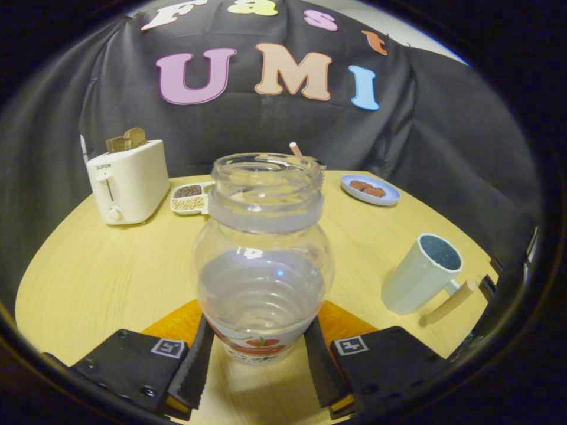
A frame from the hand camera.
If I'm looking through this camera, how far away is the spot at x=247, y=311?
7.2 cm

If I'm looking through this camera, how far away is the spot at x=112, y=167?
21.9 cm

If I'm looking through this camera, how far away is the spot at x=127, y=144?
27.2 cm

